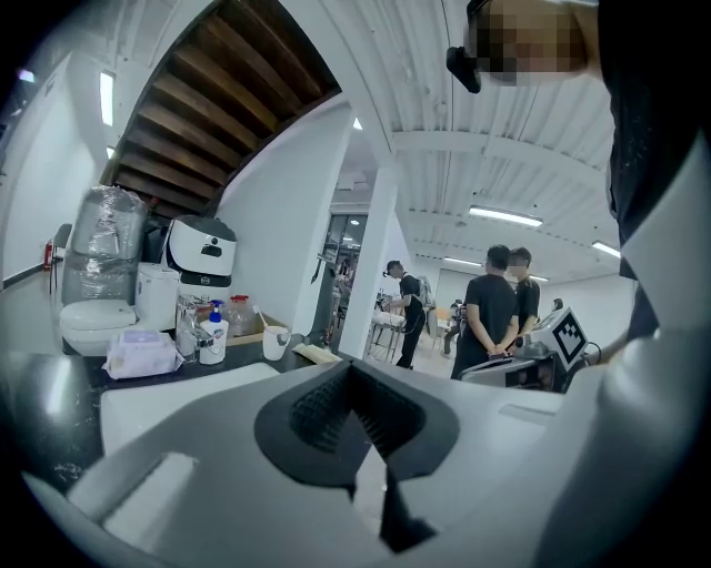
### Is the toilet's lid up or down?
The toilet's lid is down.

### i need the depth for point (x=250, y=191)
1.49 m

### distance from camera to point (x=278, y=366)?
0.46 m

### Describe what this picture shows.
A wide-angle view past a gripper shows a dark counter with toiletries on the left, a wooden staircase above, and several people in dark clothes standing in a bright white room.

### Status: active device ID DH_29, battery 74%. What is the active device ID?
DH_29

### closest to cam between point (x=364, y=341) and point (x=442, y=211)?
Point (x=364, y=341)

### Give me the depth of the cup at (x=276, y=344).
0.47 m

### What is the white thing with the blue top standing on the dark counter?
It is a pump bottle, like one for soap or lotion.

